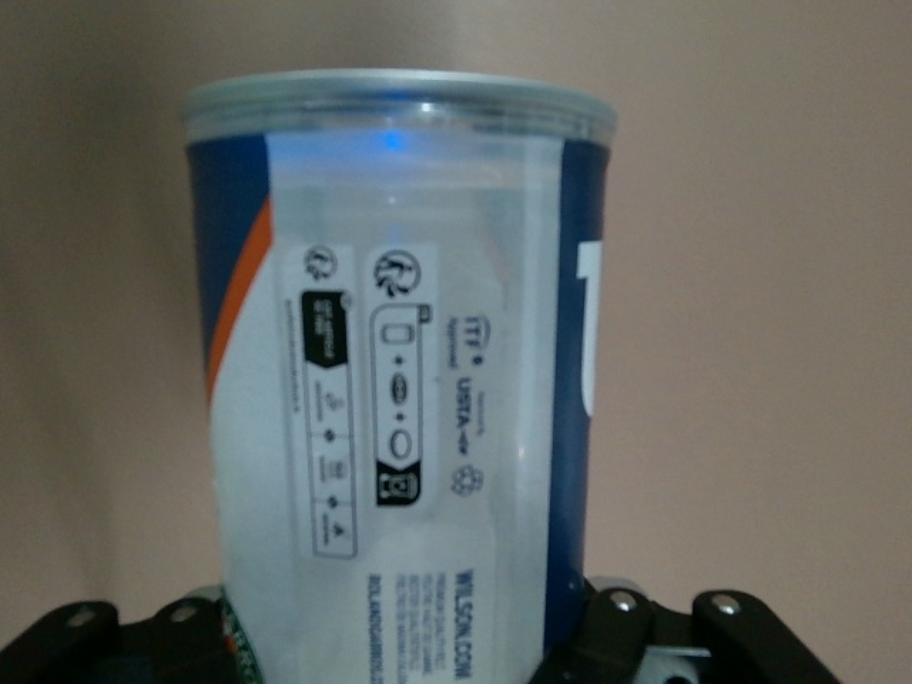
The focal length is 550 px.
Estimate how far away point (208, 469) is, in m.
0.222
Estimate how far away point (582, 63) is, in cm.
22.9
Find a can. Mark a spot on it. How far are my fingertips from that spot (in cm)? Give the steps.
Where the fingertips would meet: at (423, 545), depth ≈ 16.4 cm
Can: at (396, 221), depth ≈ 8.2 cm
Forward = object depth - fingertip depth = 8.2 - 16.4 = -8.2 cm
Right of the fingertips ≈ 0.1 cm
Down from the fingertips ≈ -7.8 cm
Distance = sqrt(forward^2 + right^2 + down^2) = sqrt((-8.2)^2 + 0.1^2 + (-7.8)^2) = 11.3 cm
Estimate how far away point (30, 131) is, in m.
0.205
